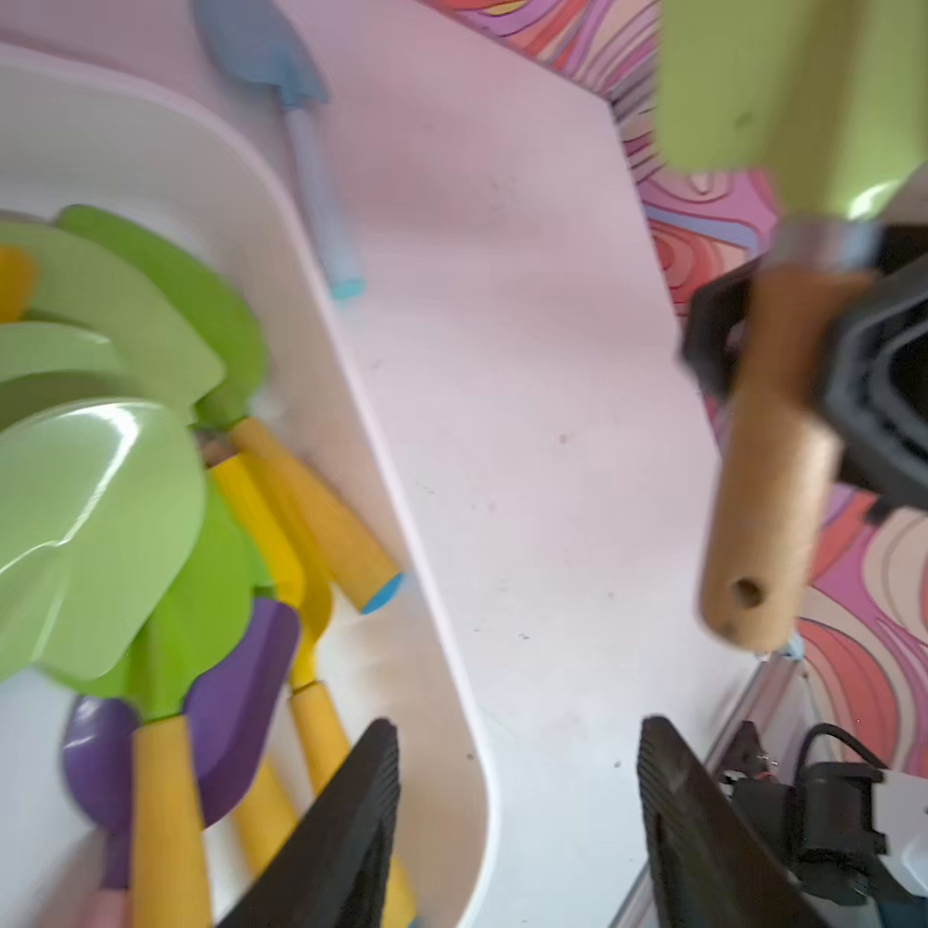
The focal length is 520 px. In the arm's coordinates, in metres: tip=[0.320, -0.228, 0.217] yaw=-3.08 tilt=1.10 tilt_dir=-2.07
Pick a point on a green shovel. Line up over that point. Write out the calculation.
Green shovel: pixel (769, 482)
Spot straight below the gripper: (202, 713)
Error right in the picture ≈ 0.039 m
Error up in the picture ≈ 0.050 m
Picture right, in the arm's axes = (cos(yaw), sin(yaw)) = (cos(-3.08), sin(-3.08)) = (-0.998, -0.062)
Picture up, in the arm's axes = (-sin(yaw), cos(yaw)) = (0.062, -0.998)
Move = error right × picture right + error up × picture up = 0.039 × (-0.998, -0.062) + 0.050 × (0.062, -0.998) = (-0.036, -0.052) m
New position = tip + move = (0.320, -0.228) + (-0.036, -0.052) = (0.284, -0.280) m
Distance to move = √((-0.036)² + (-0.052)²) = 0.063 m
Lined up already (within 0.02 m)? 0.063 ≥ 0.02, so no
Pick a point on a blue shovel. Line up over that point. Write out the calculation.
Blue shovel: pixel (302, 154)
Spot straight below the gripper: (202, 713)
Error right in the picture ≈ -0.004 m
Error up in the picture ≈ 0.292 m
Picture right, in the arm's axes = (cos(yaw), sin(yaw)) = (cos(-3.08), sin(-3.08)) = (-0.998, -0.062)
Picture up, in the arm's axes = (-sin(yaw), cos(yaw)) = (0.062, -0.998)
Move = error right × picture right + error up × picture up = -0.004 × (-0.998, -0.062) + 0.292 × (0.062, -0.998) = (0.022, -0.291) m
New position = tip + move = (0.320, -0.228) + (0.022, -0.291) = (0.342, -0.519) m
Distance to move = √(0.022² + (-0.291)²) = 0.292 m
Lined up already (within 0.02 m)? 0.292 ≥ 0.02, so no
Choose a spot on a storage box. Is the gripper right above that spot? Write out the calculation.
Storage box: pixel (465, 721)
Spot straight below the gripper: (202, 713)
Error right in the picture ≈ 0.097 m
Error up in the picture ≈ -0.005 m
Picture right, in the arm's axes = (cos(yaw), sin(yaw)) = (cos(-3.08), sin(-3.08)) = (-0.998, -0.062)
Picture up, in the arm's axes = (-sin(yaw), cos(yaw)) = (0.062, -0.998)
Move = error right × picture right + error up × picture up = 0.097 × (-0.998, -0.062) + (-0.005) × (0.062, -0.998) = (-0.097, -0.001) m
New position = tip + move = (0.320, -0.228) + (-0.097, -0.001) = (0.223, -0.229) m
Distance to move = √((-0.097)² + (-0.001)²) = 0.097 m
Lined up (within 0.02 m)? 0.097 ≥ 0.02, so no
